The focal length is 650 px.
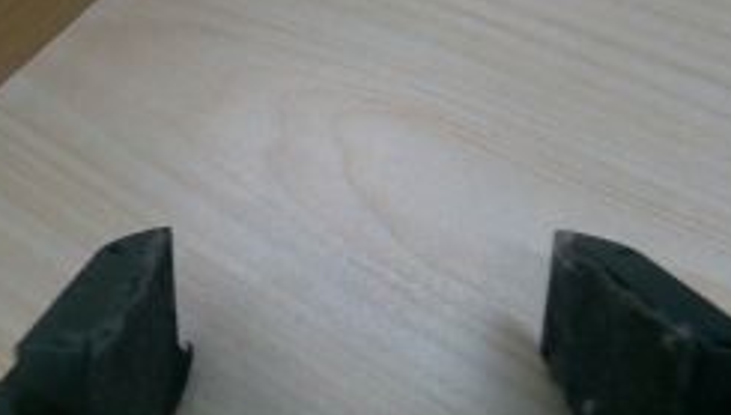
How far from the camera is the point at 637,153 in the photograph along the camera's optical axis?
134 millimetres

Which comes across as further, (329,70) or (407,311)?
(329,70)

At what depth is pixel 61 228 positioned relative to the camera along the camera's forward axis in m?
0.115

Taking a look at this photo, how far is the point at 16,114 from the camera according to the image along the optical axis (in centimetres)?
12.8

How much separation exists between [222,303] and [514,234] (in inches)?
2.14

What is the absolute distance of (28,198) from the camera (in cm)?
11.7

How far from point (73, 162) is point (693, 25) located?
139mm

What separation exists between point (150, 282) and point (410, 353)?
0.048m

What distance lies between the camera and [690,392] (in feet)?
0.220

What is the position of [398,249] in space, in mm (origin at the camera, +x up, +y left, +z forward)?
(-8, -6, 118)

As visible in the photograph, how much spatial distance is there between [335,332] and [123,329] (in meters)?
0.047

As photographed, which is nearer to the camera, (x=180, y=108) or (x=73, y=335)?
(x=73, y=335)

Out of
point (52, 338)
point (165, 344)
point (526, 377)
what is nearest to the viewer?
point (52, 338)

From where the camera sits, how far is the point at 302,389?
0.337ft

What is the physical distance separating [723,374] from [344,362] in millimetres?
56

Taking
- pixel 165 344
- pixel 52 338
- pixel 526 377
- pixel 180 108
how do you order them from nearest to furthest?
1. pixel 52 338
2. pixel 165 344
3. pixel 526 377
4. pixel 180 108

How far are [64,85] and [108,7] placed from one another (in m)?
0.025

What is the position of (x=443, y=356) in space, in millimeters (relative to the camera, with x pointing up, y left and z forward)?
(-25, -12, 108)

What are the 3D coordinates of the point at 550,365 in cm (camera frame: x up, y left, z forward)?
(-2.6, -3.0, 10.7)

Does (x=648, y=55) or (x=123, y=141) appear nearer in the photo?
(x=123, y=141)

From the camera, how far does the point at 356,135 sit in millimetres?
131

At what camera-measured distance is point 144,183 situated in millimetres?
121

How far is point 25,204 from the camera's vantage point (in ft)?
0.383
